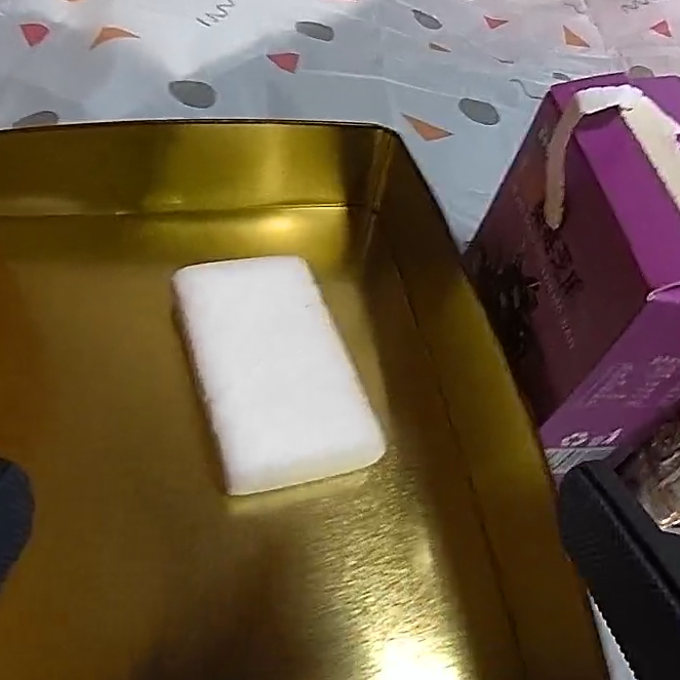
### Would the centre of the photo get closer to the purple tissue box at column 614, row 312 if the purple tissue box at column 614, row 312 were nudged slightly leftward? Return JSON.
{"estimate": "yes"}

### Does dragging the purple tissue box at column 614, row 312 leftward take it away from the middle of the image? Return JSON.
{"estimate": "no"}

